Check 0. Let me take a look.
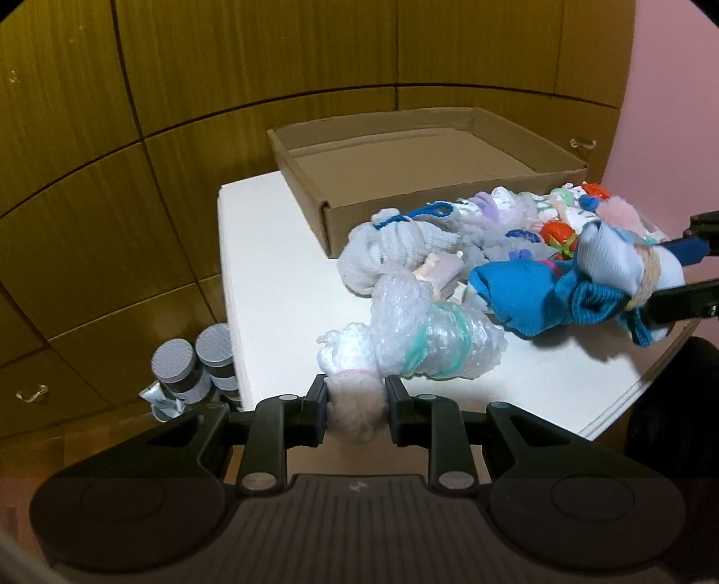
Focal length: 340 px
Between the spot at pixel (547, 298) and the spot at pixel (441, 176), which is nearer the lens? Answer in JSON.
{"result": "spot at pixel (547, 298)"}
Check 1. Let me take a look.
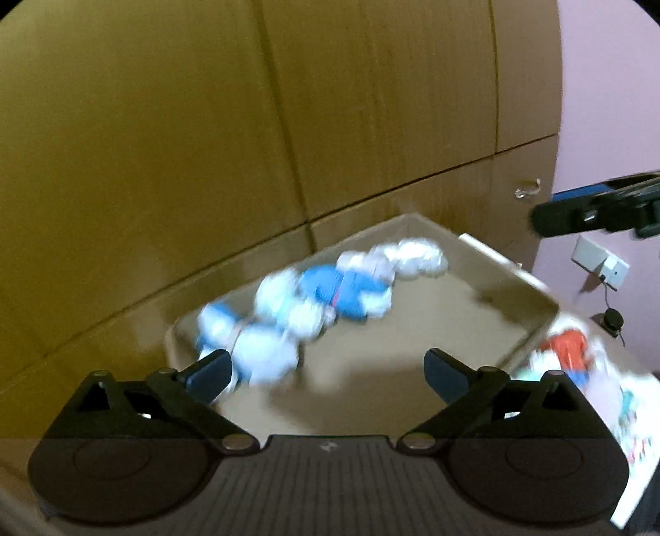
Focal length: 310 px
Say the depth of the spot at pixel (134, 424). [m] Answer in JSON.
{"result_m": 0.06}
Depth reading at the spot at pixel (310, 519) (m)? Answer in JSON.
{"result_m": 0.04}
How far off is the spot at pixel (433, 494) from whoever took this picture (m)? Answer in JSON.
{"result_m": 0.04}
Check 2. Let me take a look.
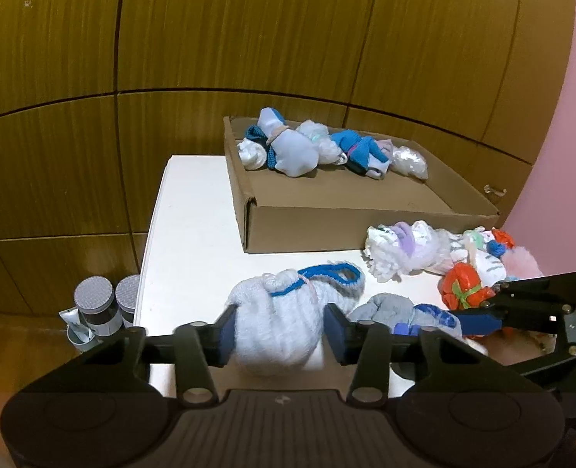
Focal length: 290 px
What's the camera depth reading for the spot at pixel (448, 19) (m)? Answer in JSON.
{"result_m": 0.31}
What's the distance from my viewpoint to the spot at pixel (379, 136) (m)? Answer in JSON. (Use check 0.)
{"result_m": 0.42}
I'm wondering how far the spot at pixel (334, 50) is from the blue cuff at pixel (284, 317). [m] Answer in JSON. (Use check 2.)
{"result_m": 0.38}
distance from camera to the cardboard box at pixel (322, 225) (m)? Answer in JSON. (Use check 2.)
{"result_m": 0.22}
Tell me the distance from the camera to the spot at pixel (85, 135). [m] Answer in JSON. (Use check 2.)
{"result_m": 0.37}
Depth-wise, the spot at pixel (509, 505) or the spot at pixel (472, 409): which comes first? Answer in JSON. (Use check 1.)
{"result": "spot at pixel (509, 505)"}
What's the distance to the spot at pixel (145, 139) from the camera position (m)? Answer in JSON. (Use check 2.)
{"result_m": 0.40}
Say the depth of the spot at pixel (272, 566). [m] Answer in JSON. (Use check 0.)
{"result_m": 0.04}
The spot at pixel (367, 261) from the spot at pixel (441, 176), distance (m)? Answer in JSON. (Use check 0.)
{"result_m": 0.21}
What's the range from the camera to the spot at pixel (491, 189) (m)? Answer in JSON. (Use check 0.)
{"result_m": 0.25}
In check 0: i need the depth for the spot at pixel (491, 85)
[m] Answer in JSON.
{"result_m": 0.40}
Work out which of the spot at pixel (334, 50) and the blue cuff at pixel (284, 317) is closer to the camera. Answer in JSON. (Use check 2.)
{"result": "blue cuff at pixel (284, 317)"}
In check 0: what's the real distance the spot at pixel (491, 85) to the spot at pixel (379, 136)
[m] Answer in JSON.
{"result_m": 0.20}
